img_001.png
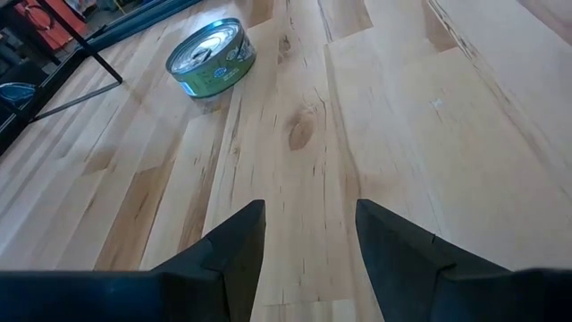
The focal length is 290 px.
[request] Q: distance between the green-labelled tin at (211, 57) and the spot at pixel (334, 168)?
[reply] My estimate is 16.0 cm.
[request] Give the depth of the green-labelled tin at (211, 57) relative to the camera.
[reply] Depth: 25.4 cm.
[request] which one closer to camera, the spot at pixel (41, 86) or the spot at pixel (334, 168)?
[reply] Closer: the spot at pixel (334, 168)
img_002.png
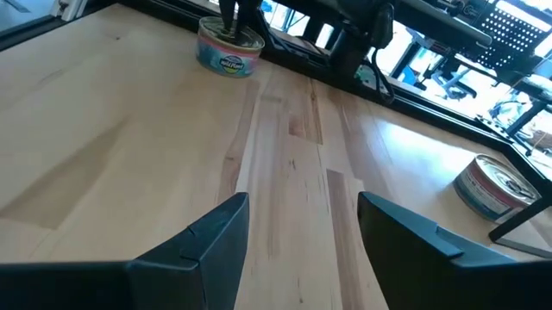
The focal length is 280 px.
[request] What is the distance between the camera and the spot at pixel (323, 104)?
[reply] That's 41.3 cm.
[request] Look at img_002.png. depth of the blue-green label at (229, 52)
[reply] I'd estimate 34.5 cm.
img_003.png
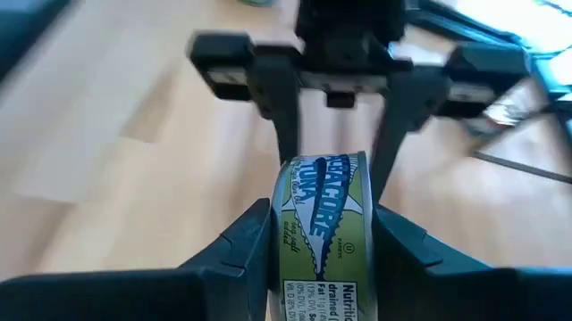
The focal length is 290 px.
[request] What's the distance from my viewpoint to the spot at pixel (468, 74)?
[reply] About 15.4 cm.
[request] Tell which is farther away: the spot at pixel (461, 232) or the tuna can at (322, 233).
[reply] Probably the spot at pixel (461, 232).
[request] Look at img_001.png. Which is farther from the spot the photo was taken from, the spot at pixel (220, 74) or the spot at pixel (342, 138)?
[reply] The farther one is the spot at pixel (220, 74).
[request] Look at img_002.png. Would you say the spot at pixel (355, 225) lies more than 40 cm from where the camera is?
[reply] no
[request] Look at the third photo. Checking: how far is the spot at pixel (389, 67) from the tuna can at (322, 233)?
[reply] Roughly 11.9 cm.
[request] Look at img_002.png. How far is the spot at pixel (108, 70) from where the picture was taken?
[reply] Roughly 28.4 cm from the viewpoint.
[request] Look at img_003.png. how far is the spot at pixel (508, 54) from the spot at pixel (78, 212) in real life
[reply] Roughly 31.3 cm.
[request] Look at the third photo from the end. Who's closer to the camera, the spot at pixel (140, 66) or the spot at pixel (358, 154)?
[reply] Going with the spot at pixel (358, 154).
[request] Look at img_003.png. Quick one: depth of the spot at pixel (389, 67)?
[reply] The spot at pixel (389, 67) sits about 16.5 cm away.
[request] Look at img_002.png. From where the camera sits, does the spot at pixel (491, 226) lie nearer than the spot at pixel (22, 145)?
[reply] no
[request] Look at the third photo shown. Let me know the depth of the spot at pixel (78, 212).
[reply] Close to 23.4 cm.
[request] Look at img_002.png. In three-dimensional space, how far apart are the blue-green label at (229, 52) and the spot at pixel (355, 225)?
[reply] Close to 24.8 cm.
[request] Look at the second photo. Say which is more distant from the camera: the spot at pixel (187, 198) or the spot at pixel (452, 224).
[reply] Probably the spot at pixel (452, 224).
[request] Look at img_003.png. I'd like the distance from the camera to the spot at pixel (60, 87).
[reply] 27.9 cm.
